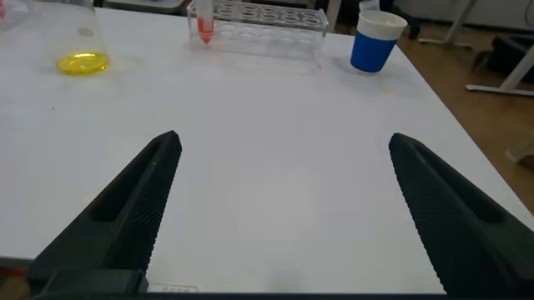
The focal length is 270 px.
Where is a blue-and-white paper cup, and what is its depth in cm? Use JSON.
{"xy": [380, 25], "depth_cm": 42.0}
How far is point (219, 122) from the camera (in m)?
0.358
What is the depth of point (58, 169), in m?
0.278
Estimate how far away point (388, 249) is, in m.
0.250
